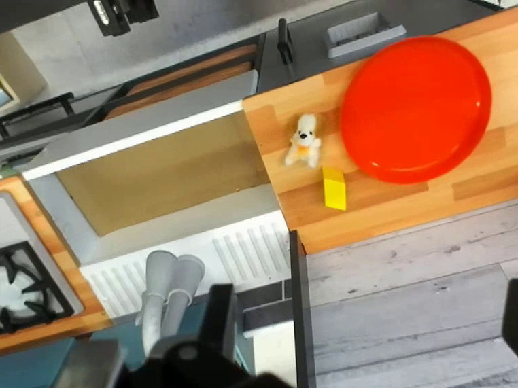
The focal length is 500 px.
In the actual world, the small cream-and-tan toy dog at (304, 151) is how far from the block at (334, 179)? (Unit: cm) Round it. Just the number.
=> 5
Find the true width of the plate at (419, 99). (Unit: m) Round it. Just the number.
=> 0.18
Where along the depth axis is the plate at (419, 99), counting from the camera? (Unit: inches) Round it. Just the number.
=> 24
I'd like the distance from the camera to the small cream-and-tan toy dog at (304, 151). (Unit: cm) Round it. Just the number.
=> 63
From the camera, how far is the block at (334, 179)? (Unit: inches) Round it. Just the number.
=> 25
